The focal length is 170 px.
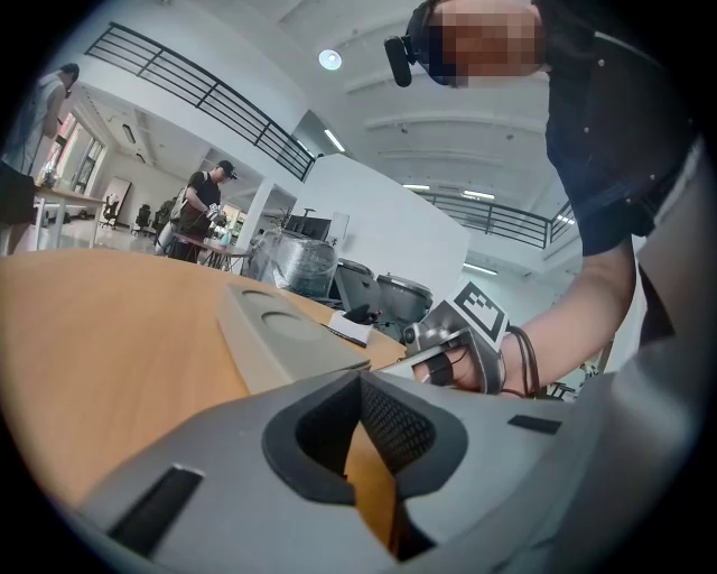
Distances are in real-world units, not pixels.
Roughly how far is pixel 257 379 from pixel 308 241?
1.40 metres

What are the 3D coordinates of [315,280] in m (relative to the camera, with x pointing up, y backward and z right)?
(0.028, -1.538, -0.405)

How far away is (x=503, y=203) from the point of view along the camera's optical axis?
18.820 ft

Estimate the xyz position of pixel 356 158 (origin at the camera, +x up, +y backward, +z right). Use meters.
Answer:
(5.185, -6.039, -0.084)

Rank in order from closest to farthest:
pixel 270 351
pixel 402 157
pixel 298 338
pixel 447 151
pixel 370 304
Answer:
pixel 270 351
pixel 298 338
pixel 370 304
pixel 447 151
pixel 402 157

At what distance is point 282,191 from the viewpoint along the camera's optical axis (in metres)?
4.45

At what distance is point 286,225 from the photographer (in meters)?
3.86

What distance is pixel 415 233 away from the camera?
2.92 m

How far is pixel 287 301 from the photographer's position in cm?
37.0

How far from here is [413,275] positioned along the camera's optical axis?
281.8 centimetres

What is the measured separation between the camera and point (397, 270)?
9.747ft

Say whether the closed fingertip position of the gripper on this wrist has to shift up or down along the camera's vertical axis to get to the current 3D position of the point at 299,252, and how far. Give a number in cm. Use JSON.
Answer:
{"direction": "up", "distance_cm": 32.4}

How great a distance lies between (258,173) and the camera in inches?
142.65

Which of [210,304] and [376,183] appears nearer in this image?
[210,304]

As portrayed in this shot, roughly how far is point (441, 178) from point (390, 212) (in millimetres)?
5870

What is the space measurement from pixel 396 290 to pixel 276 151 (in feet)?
16.79

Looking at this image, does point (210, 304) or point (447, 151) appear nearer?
point (210, 304)

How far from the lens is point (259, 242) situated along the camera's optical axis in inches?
63.64

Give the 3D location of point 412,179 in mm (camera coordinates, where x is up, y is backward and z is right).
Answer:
(5338, -7640, 2766)

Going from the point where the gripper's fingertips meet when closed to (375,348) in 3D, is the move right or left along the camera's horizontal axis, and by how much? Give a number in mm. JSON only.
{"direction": "right", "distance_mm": 50}

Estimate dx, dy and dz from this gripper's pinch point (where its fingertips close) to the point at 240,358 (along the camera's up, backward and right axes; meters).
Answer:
(-0.051, -0.086, -0.173)

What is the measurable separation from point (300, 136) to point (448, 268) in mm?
7922

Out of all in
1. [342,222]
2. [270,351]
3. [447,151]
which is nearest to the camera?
[270,351]

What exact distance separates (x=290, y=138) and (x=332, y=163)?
154.4 centimetres

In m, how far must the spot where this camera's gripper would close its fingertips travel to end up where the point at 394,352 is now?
0.52

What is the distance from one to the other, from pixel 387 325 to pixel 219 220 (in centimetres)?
223.8
